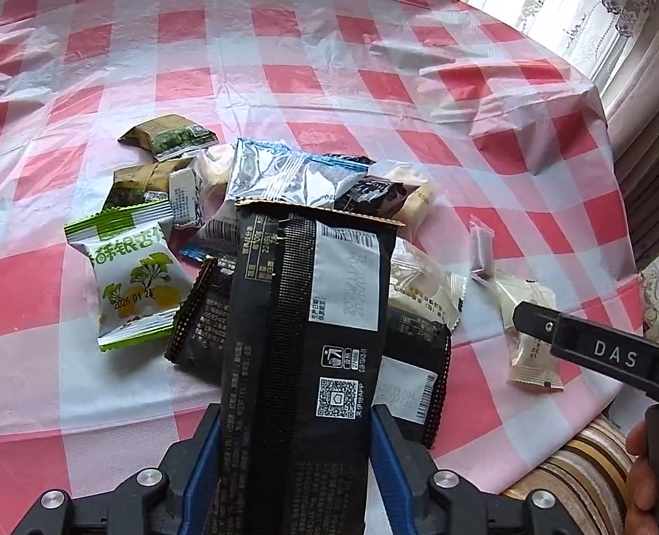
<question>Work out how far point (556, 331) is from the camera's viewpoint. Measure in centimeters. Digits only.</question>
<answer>13.5</answer>
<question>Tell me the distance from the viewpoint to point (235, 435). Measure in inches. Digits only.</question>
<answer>3.6</answer>
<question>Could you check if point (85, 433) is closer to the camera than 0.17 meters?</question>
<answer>yep</answer>
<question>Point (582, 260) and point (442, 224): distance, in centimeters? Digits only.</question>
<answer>20.6</answer>
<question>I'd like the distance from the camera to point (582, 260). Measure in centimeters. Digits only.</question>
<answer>31.1</answer>
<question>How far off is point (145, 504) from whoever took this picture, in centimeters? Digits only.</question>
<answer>5.2</answer>
